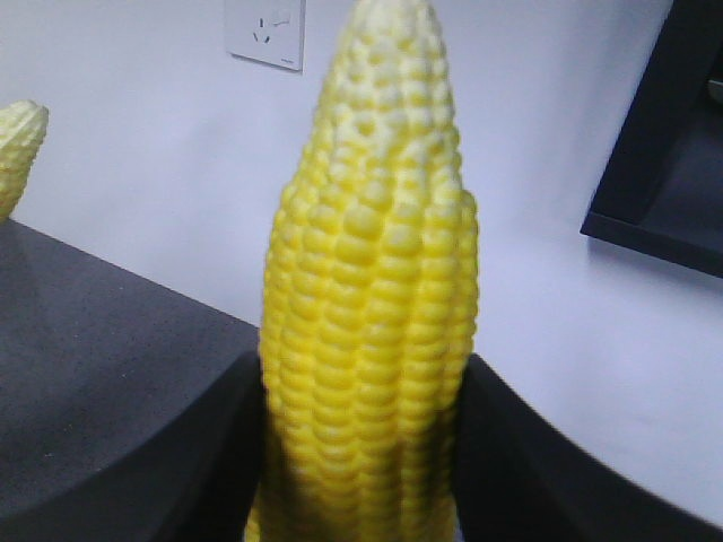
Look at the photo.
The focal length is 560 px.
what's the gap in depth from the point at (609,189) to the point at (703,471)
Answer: Approximately 140 millimetres.
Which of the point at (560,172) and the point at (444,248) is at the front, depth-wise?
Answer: Closer: the point at (444,248)
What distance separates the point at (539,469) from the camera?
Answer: It's about 76 millimetres away.
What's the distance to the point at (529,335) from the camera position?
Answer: That's 595 millimetres.
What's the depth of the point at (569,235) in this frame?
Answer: Somewhere near 532 millimetres.
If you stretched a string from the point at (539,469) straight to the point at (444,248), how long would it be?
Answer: roughly 35 millimetres
